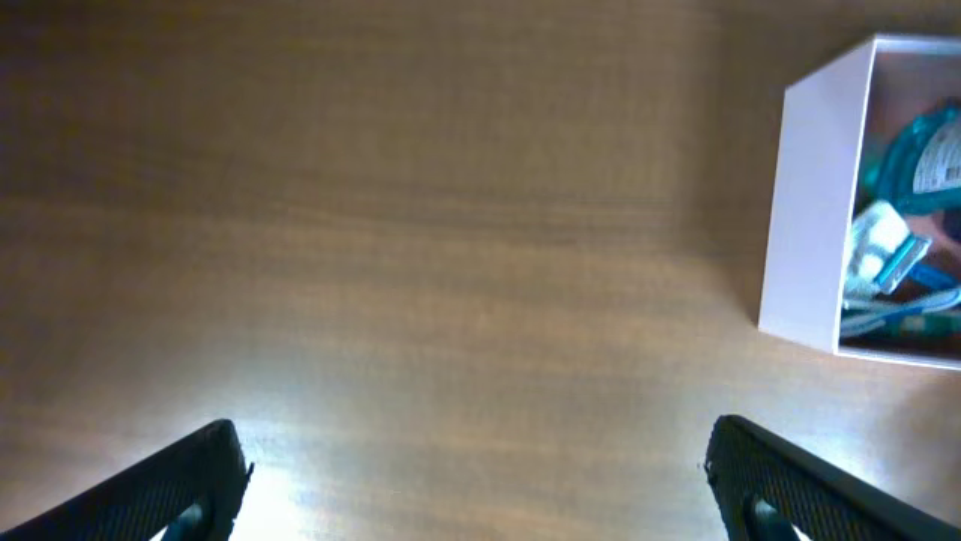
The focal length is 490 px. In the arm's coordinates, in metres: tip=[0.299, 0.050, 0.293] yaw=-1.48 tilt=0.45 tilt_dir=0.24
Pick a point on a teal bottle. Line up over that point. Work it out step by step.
Teal bottle: pixel (912, 179)
Where the gripper would land: (507, 310)
Error right in the picture: about 0.283 m
Error up in the picture: about 0.100 m
Picture right, in the arm's axes = (cos(yaw), sin(yaw)) = (cos(-1.48), sin(-1.48)) = (0.091, -0.996)
Picture up, in the arm's axes = (-sin(yaw), cos(yaw)) = (0.996, 0.091)
Move = error right * picture right + error up * picture up = 0.283 * (0.091, -0.996) + 0.100 * (0.996, 0.091) = (0.125, -0.273) m
Target = tip + move = (0.299, 0.050) + (0.125, -0.273) = (0.424, -0.223) m
Distance to move = sqrt(0.125^2 + (-0.273)^2) = 0.300 m
Lined up already (within 0.02 m)? 0.300 >= 0.02, so no
